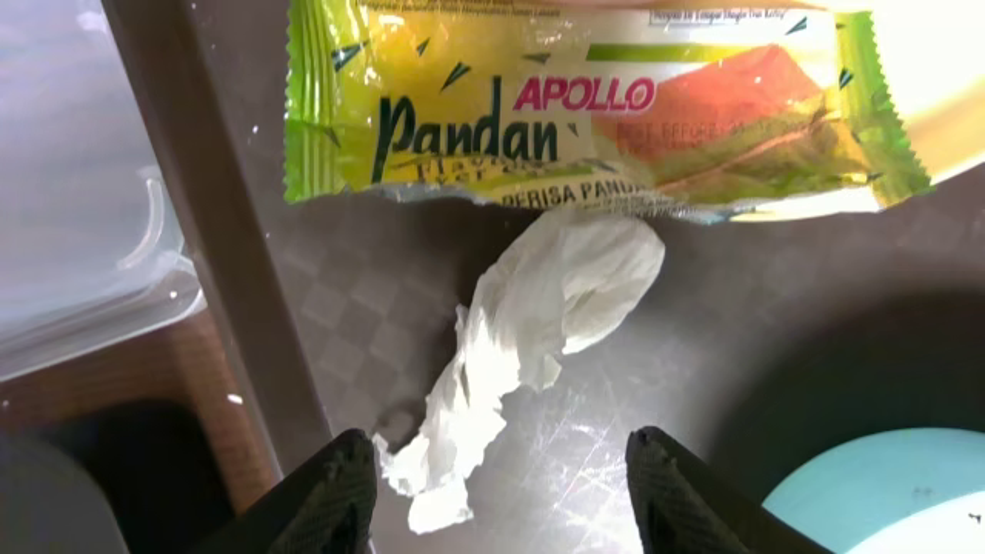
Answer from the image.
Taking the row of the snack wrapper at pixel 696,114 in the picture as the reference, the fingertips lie below it.
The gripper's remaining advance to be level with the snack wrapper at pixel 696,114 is 2 inches.
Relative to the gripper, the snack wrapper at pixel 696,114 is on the right.
